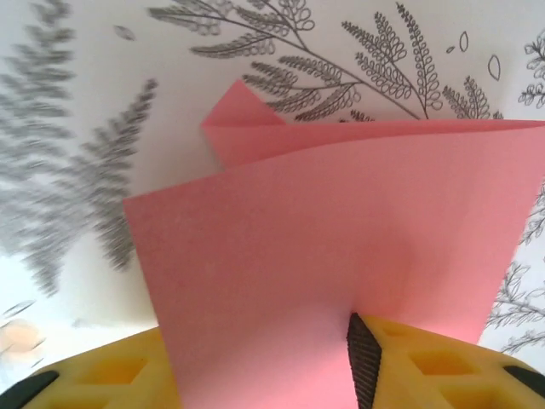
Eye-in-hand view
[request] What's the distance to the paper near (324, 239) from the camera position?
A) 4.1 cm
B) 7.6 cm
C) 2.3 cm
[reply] B
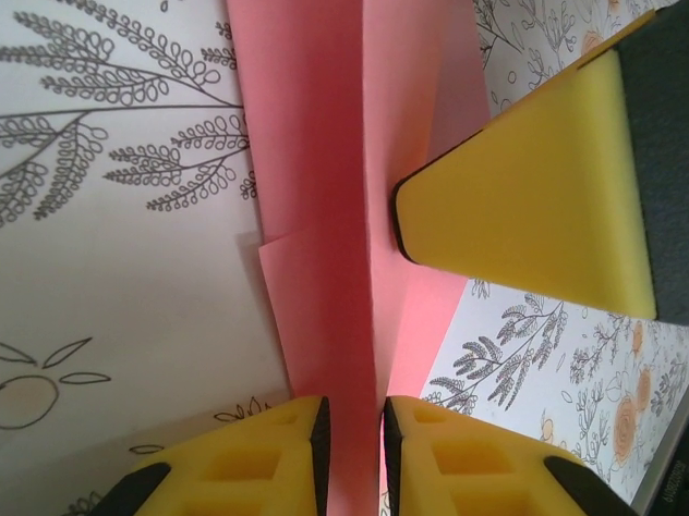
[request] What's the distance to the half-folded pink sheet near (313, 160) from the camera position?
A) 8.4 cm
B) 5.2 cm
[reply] A
